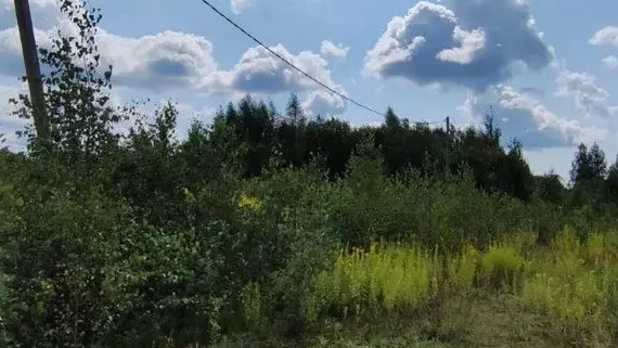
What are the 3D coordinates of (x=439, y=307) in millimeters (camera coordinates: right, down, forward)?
(1270, 1293, 5932)

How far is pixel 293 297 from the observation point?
541cm

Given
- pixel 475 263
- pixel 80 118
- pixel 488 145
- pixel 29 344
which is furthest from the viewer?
pixel 488 145

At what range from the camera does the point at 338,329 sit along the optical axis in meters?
5.24

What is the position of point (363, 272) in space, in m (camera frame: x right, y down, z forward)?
(0.53, 0.95, 5.90)

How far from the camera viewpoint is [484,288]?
6.93m

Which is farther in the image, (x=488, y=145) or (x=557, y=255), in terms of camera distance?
(x=488, y=145)

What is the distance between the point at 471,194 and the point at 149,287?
669cm

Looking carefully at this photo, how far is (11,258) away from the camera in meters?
4.11

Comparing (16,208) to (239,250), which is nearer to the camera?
(16,208)

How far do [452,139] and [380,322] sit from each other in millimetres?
21816

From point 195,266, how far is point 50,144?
1.61 meters

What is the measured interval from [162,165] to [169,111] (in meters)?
0.73

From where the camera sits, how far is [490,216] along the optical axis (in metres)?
10.1

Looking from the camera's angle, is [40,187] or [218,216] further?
[218,216]

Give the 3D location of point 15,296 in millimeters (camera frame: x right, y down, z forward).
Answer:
(-1984, 826, 4116)

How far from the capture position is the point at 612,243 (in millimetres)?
9425

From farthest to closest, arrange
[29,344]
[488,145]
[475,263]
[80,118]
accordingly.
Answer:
[488,145]
[475,263]
[80,118]
[29,344]

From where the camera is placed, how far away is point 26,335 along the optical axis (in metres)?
4.20

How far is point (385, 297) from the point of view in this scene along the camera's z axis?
572 cm

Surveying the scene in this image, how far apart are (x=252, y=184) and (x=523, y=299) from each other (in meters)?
3.08

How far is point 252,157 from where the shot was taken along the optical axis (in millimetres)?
12751

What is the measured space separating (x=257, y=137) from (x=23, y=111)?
2416 centimetres
